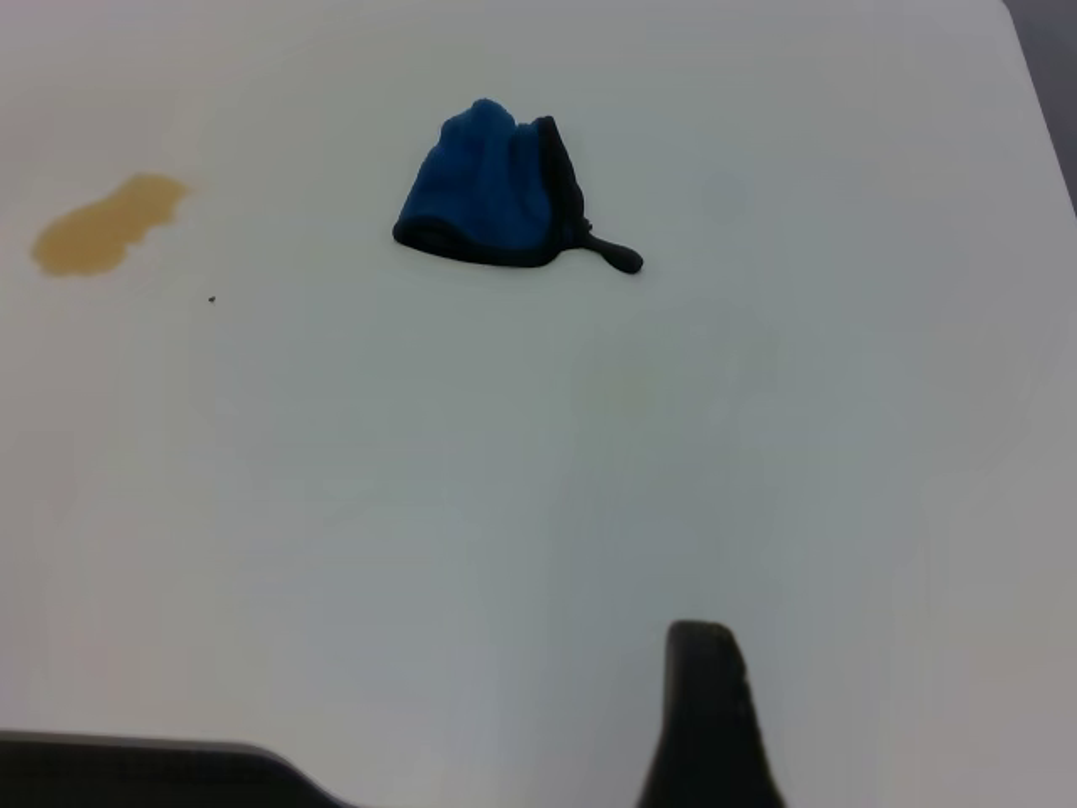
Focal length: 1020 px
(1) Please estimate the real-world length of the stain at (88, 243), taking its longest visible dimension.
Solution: about 9.6 centimeters
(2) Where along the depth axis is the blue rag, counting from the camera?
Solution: about 62.0 centimeters
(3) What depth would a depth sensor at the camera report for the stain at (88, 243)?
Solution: about 60.8 centimeters
